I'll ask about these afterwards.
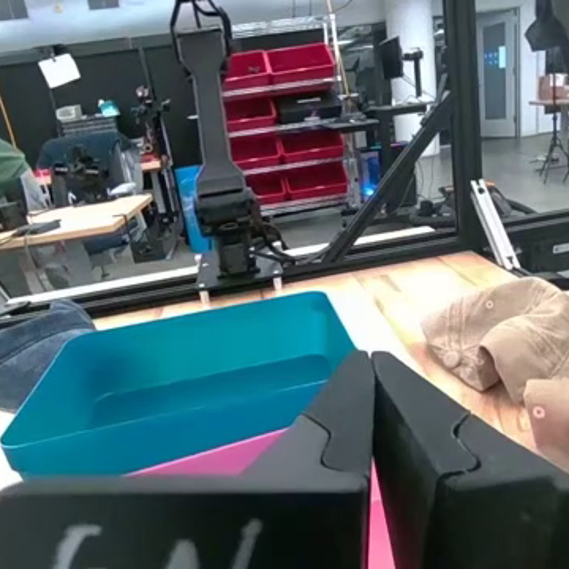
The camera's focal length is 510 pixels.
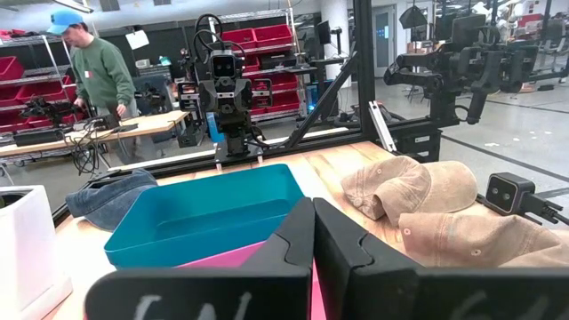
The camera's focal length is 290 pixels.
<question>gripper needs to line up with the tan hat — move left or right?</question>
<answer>Right.</answer>
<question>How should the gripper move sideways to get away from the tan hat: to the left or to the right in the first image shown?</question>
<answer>Left.</answer>
